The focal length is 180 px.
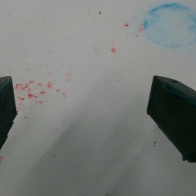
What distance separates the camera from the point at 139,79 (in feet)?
0.440

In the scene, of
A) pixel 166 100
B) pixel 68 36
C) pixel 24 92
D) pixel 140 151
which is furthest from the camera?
pixel 68 36

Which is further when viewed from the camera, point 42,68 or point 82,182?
point 42,68

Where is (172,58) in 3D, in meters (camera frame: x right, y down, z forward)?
(0.055, -0.029, 0.140)

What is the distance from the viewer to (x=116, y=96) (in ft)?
0.426

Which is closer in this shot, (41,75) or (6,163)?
(6,163)

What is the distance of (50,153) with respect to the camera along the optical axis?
0.115 meters

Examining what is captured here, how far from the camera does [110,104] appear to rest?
0.128 metres

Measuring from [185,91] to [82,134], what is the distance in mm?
66

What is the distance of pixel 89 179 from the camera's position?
0.351 feet

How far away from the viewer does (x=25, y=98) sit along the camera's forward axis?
0.135 metres

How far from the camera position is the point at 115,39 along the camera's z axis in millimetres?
153

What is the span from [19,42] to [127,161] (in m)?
0.143

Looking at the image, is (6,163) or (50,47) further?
(50,47)

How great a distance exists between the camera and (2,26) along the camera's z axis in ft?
0.586

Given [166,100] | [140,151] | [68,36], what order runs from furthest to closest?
[68,36], [140,151], [166,100]

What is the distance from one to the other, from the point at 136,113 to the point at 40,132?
0.068 metres

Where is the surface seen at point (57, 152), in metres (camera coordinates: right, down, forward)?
(-0.027, 0.036, 0.115)

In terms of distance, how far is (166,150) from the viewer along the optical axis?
0.366ft

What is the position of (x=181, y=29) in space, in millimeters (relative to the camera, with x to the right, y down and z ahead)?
(66, -55, 151)

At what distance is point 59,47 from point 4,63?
2.12 inches

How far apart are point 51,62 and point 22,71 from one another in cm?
2.8
